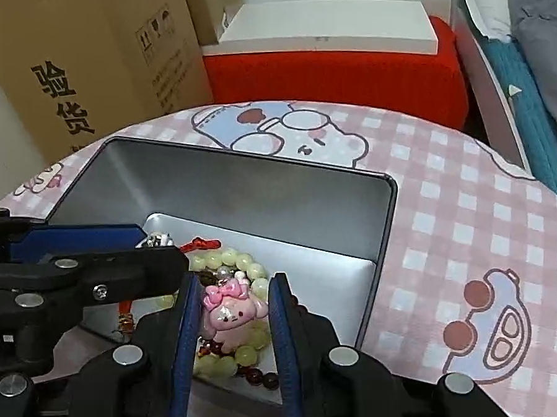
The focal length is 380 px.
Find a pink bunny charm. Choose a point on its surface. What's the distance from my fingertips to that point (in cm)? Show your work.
Where the fingertips would meet: pixel (233, 295), depth ≈ 12.9 cm
Pink bunny charm: pixel (231, 306), depth ≈ 17.0 cm
Ahead = object depth − fingertip depth = 17.0 − 12.9 = 4.1 cm
Right of the fingertips ≈ -0.1 cm
Down from the fingertips ≈ 1.7 cm
Straight-line distance = √(ahead² + right² + down²) = √(4.1² + (-0.1)² + 1.7²) = 4.4 cm
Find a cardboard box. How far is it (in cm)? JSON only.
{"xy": [86, 33], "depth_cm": 67.0}
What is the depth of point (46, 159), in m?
1.07
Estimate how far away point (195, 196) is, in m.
0.20
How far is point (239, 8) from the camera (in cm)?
121.1
